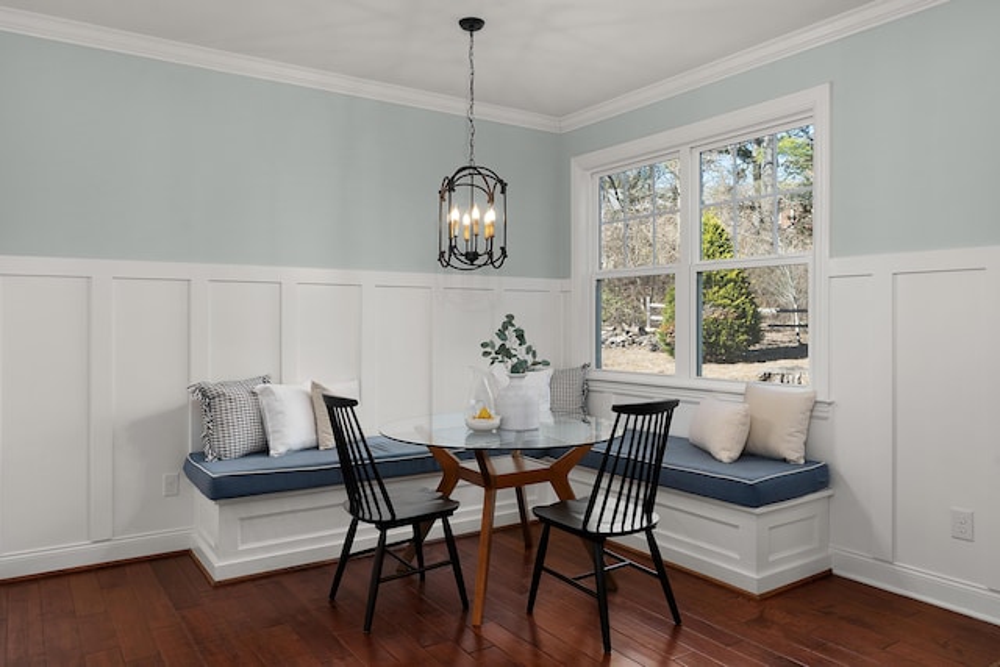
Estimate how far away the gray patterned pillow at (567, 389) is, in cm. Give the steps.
Endpoints: (570, 367), (570, 415)
Physical span ≈ 33.4 cm
Apparent span = 415 - 367 = 48 px
Focal length ≈ 720 px
Depth = focal length * physical span / apparent span = 720 * 33.4 / 48 = 501.0 cm
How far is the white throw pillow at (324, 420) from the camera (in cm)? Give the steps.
Endpoints: (334, 381), (333, 448)
Physical span ≈ 36.4 cm
Apparent span = sqrt((334 - 333)^2 + (448 - 381)^2) = 67 px
Depth = focal length * physical span / apparent span = 720 * 36.4 / 67 = 391.2 cm
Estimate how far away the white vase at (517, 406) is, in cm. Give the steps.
Endpoints: (519, 375), (519, 431)
Physical span ≈ 25.8 cm
Apparent span = 431 - 375 = 56 px
Depth = focal length * physical span / apparent span = 720 * 25.8 / 56 = 331.7 cm
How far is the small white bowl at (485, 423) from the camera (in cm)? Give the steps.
Endpoints: (465, 423), (500, 422)
Physical span ≈ 15.7 cm
Apparent span = sqrt((500 - 465)^2 + (423 - 422)^2) = 35 px
Depth = focal length * physical span / apparent span = 720 * 15.7 / 35 = 323.0 cm
